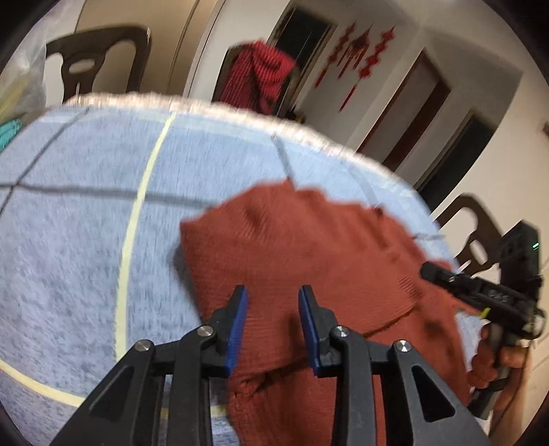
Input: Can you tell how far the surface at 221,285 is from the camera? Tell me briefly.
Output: From where the picture was taken, the surface at 221,285 is about 12.3 cm away.
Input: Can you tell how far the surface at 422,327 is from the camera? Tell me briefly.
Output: From where the picture was taken, the surface at 422,327 is about 17.8 cm away.
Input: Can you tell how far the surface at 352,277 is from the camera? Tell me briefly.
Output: From where the picture was taken, the surface at 352,277 is about 17.7 cm away.
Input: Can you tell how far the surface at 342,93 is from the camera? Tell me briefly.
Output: From where the picture was taken, the surface at 342,93 is about 209.8 cm away.
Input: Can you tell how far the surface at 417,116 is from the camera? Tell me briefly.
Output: From where the picture was taken, the surface at 417,116 is about 206.1 cm away.
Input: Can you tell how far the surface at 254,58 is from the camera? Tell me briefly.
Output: From where the picture was taken, the surface at 254,58 is about 69.3 cm away.
